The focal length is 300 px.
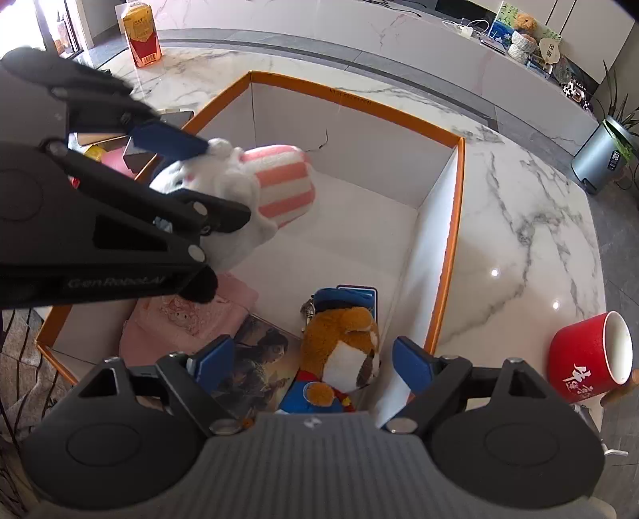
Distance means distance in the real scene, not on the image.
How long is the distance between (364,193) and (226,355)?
27.6 centimetres

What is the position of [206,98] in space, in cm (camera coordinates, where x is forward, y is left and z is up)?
(38.5, 18.4, 29.0)

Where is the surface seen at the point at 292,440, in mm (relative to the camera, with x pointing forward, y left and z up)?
(55, 6, -33)

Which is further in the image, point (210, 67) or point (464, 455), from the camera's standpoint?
point (210, 67)

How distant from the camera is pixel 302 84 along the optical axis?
243 mm

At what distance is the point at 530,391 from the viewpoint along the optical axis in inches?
2.80

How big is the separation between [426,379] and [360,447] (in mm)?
52

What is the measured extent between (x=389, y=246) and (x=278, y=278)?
0.125 metres

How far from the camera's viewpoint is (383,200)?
34.0cm

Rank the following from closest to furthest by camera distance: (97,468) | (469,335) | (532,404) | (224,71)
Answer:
1. (97,468)
2. (532,404)
3. (469,335)
4. (224,71)

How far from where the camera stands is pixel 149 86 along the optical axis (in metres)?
0.393

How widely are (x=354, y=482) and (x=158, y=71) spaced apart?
67.2 cm

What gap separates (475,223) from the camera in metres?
0.345

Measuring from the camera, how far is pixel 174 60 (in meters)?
0.435

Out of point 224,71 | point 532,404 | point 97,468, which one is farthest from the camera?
point 224,71

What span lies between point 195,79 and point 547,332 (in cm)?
67.6

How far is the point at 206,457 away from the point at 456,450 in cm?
5.1

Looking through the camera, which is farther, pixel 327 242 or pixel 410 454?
pixel 327 242

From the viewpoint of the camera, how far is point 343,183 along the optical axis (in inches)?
13.41

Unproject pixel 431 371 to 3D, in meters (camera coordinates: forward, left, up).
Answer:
(0.095, -0.038, -0.031)

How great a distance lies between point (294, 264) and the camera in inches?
11.75

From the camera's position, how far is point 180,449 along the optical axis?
0.163 feet

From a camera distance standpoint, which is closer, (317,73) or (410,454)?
(410,454)
